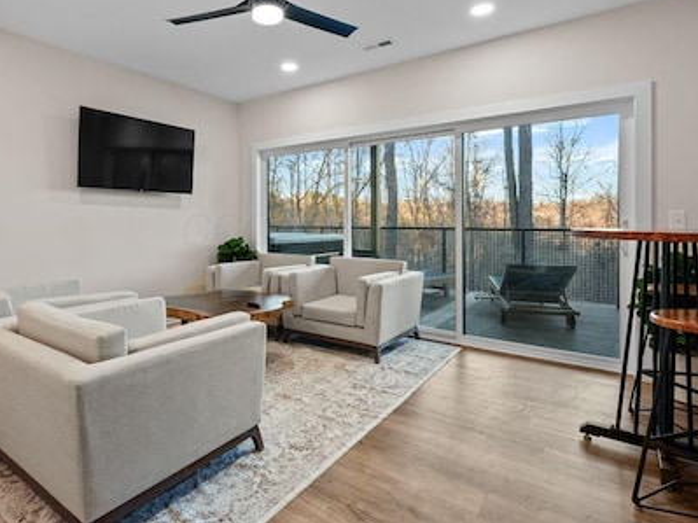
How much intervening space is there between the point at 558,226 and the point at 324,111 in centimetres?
261

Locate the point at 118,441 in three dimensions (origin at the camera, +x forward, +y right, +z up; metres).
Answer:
(1.44, -0.81, -0.62)

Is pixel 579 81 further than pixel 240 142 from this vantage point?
No

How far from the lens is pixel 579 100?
3515mm

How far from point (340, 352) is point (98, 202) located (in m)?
2.71

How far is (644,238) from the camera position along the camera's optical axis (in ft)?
6.43

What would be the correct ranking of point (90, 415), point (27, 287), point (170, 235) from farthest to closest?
point (170, 235) → point (27, 287) → point (90, 415)

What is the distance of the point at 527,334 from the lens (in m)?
4.08

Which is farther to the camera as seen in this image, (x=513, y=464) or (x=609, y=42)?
(x=609, y=42)

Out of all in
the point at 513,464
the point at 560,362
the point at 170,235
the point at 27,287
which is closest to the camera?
the point at 513,464

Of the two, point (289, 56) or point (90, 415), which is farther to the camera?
point (289, 56)

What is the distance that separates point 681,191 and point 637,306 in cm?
109

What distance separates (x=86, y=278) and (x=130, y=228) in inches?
26.5

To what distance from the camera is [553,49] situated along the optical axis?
11.7 feet

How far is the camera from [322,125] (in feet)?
15.6

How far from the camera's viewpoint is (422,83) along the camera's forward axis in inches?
163

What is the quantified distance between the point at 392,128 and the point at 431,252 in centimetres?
130

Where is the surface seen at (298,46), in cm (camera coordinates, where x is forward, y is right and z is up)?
(368, -48, 194)

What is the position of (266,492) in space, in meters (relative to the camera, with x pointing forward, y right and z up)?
(1.89, -0.37, -0.98)

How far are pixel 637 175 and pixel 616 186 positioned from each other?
192mm

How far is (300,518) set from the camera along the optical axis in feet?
5.79

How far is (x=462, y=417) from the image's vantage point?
2.76 metres

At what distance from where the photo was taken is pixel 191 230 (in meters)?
4.86
